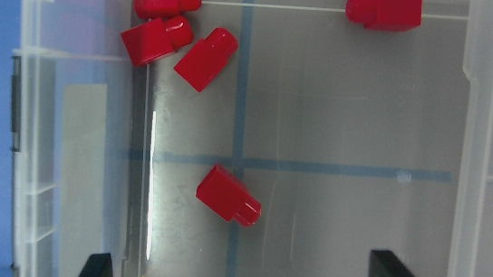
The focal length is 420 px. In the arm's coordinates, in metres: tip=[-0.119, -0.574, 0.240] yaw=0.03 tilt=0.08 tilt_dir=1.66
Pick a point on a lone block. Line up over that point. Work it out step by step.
Lone block: at (228, 195)
Spot straight below the gripper: (222, 161)
Gap right in the image ~ 0.004 m
Gap up in the image ~ -0.024 m
Image right, in the arm's axes = (cos(yaw), sin(yaw)) = (cos(0.03), sin(0.03)) = (1.000, 0.030)
Image up, in the arm's axes = (-sin(yaw), cos(yaw)) = (-0.030, 1.000)
Move = gap right * image right + gap up * image up = 0.004 * (1.000, 0.030) + (-0.024) * (-0.030, 1.000) = (0.005, -0.024) m
New position = tip + move = (-0.119, -0.574) + (0.005, -0.024) = (-0.114, -0.598) m
Length of the move = sqrt(0.005**2 + (-0.024)**2) = 0.025 m
Lined up before the move (within 0.02 m)? 0.025 >= 0.02, so no
